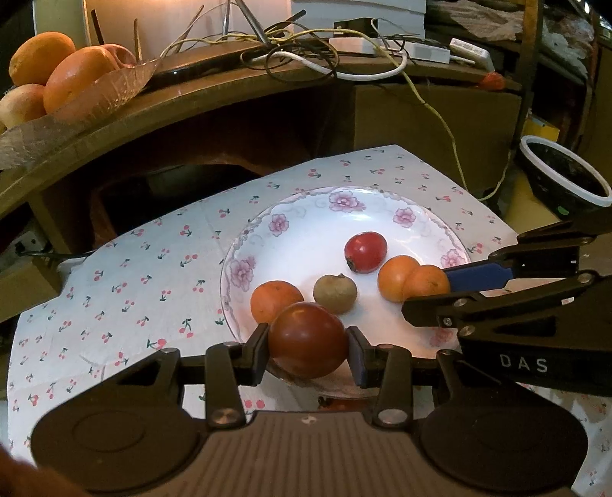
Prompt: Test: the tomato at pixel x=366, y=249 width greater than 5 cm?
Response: No

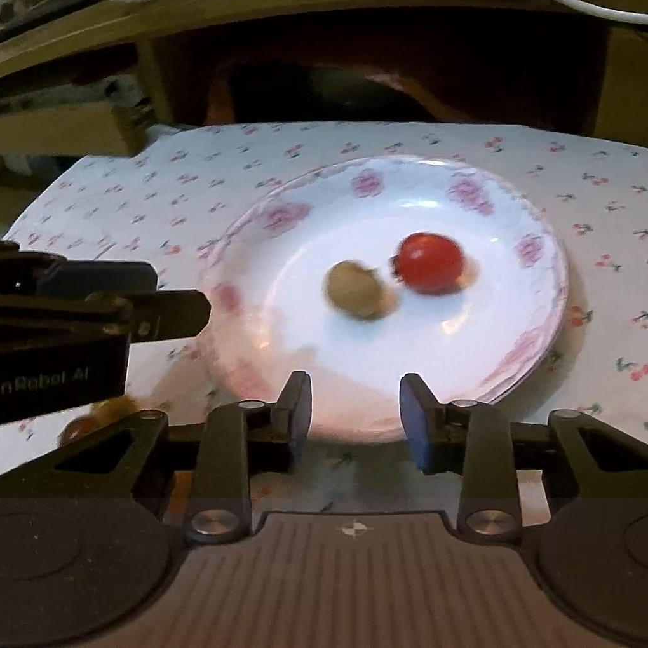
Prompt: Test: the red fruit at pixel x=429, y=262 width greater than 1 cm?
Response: Yes

